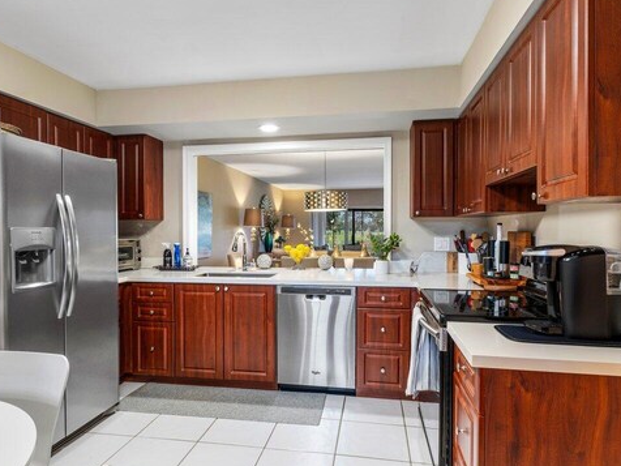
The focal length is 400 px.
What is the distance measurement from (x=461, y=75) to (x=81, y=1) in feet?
8.14

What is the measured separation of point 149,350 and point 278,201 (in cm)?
205

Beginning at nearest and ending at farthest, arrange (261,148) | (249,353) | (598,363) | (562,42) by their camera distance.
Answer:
1. (598,363)
2. (562,42)
3. (249,353)
4. (261,148)

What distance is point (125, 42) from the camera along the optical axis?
2.56 meters

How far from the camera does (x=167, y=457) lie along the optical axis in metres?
2.24

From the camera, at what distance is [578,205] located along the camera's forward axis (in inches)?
79.4

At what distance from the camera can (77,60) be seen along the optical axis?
2827mm

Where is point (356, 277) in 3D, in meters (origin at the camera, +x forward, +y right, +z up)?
(3.16, 0.36, -0.35)

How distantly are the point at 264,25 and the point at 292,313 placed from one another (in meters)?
2.01

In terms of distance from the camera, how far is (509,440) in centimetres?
129

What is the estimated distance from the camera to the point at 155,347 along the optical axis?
10.8 feet

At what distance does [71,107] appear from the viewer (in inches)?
124

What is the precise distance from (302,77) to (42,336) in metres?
2.50

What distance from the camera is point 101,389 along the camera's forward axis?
101 inches

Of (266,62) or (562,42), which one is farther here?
(266,62)

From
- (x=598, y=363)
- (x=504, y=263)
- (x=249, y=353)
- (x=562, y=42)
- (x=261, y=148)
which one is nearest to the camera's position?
(x=598, y=363)

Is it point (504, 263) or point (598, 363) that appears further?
point (504, 263)

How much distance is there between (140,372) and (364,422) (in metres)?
1.90

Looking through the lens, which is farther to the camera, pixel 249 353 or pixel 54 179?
pixel 249 353

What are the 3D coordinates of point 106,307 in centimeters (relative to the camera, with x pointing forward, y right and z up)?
(264, -138, -50)

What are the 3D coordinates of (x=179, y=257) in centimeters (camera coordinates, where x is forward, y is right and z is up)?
(387, -129, -24)

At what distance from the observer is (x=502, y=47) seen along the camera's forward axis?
83.0 inches

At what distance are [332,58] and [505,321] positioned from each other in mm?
2066
